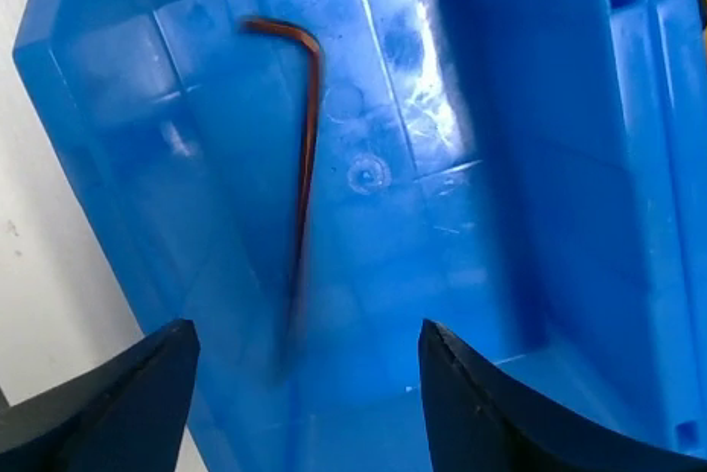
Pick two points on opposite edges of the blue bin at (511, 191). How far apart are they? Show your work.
True size ≈ 16.1 cm
Opposite edges: (136, 312), (706, 71)
Apparent size = sqrt((706 - 136)^2 + (312 - 71)^2) = 619 px
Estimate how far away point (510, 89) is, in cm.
23.1
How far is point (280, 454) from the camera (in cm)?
23.4
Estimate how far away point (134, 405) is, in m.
0.107
